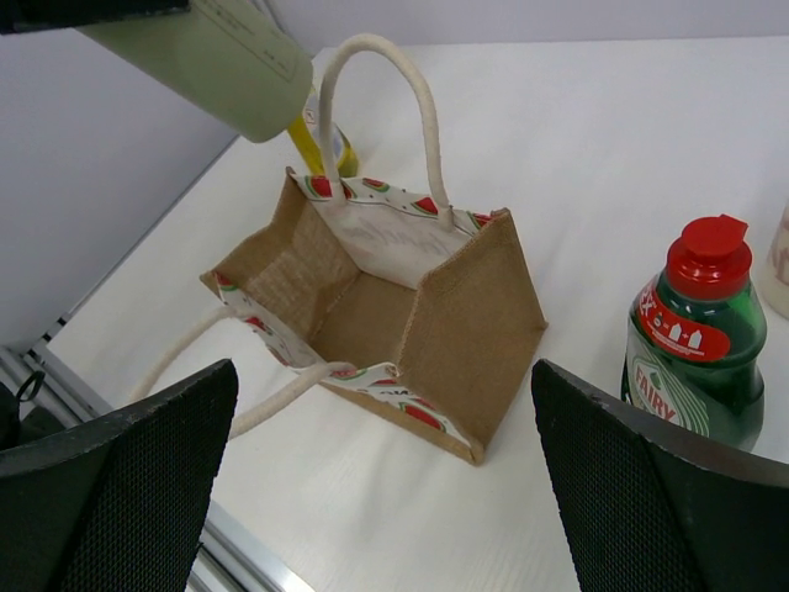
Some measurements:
The pale cylindrical white-capped bottle located at x=210, y=62 is positioned to the gripper's left.
Moving straight along its axis, the tool tip reaches the level of the pale cylindrical white-capped bottle located at x=210, y=62 after 19 cm.
